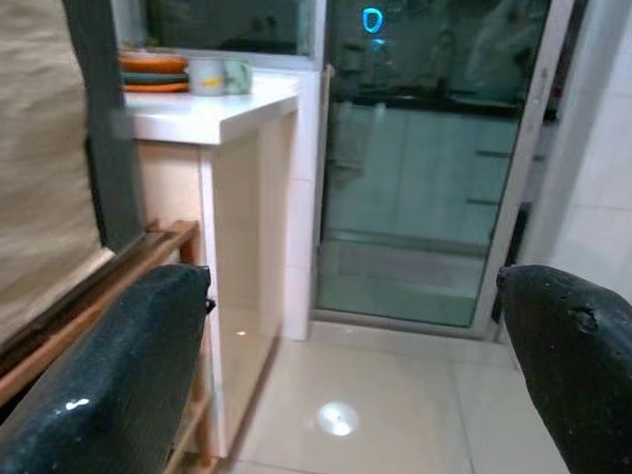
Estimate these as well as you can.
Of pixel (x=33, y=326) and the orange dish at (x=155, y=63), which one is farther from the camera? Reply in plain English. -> Of the pair the orange dish at (x=155, y=63) and pixel (x=33, y=326), the one farther out is the orange dish at (x=155, y=63).
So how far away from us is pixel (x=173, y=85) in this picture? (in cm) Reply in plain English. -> Along the camera's viewing axis, pixel (x=173, y=85) is 92.7 centimeters out.
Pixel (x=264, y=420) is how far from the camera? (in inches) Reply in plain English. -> The range from the camera to pixel (x=264, y=420) is 42.0 inches.
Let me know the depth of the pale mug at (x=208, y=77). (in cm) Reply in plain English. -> The z-distance from the camera to the pale mug at (x=208, y=77) is 93.1 centimeters.
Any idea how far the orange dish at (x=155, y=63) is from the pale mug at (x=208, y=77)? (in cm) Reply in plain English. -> Between the orange dish at (x=155, y=63) and the pale mug at (x=208, y=77), the distance is 10.9 centimeters.
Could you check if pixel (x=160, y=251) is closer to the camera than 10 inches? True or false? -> false
